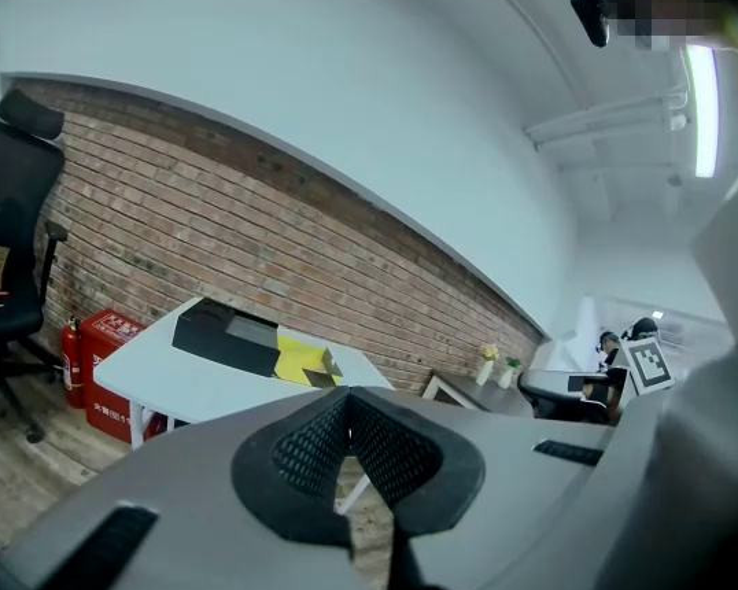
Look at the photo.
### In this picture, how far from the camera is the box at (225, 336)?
15.5 inches

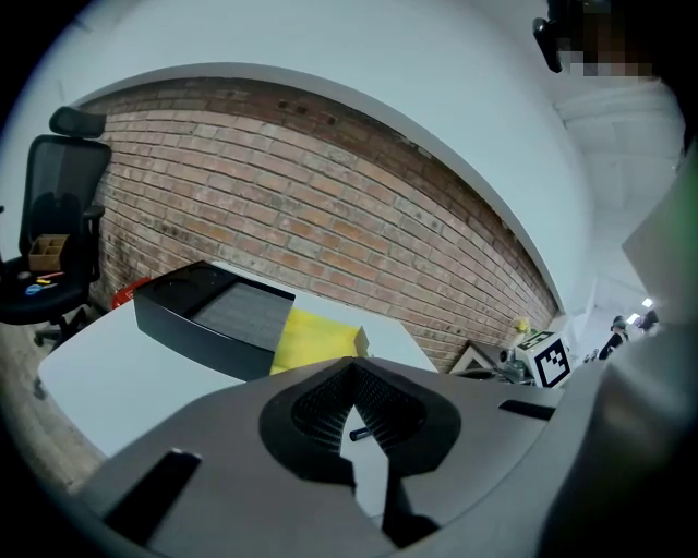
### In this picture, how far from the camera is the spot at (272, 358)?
7.8 inches

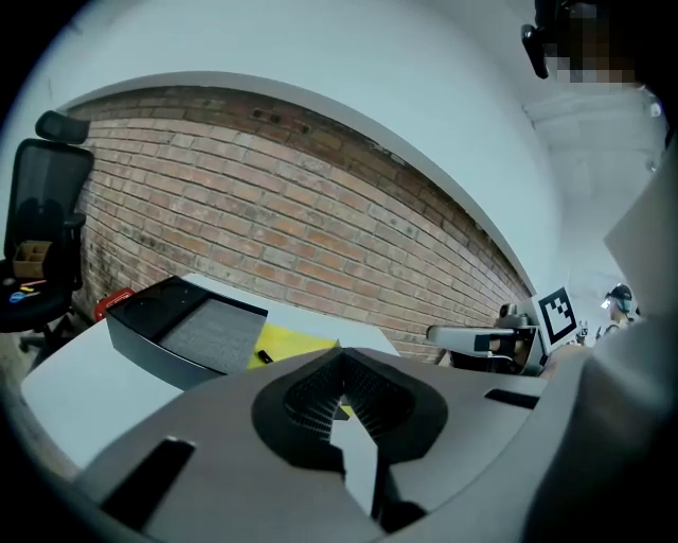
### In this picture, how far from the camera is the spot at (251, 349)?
9.4 inches

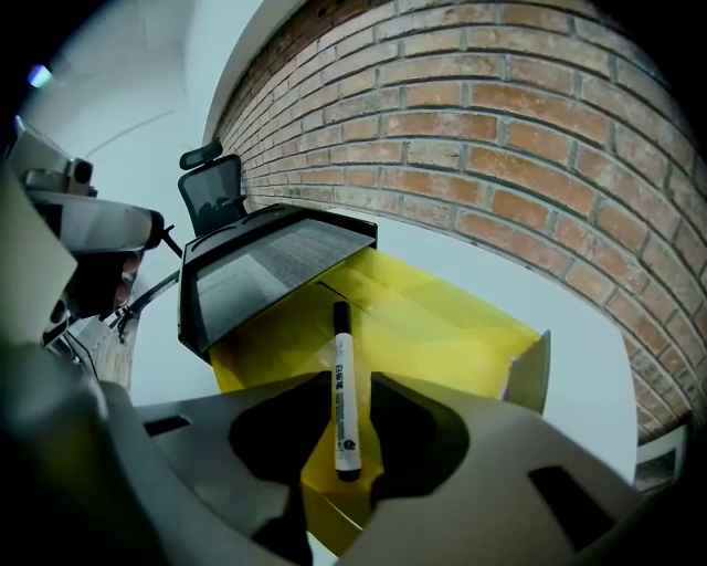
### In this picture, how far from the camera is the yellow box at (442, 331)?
6.0 inches

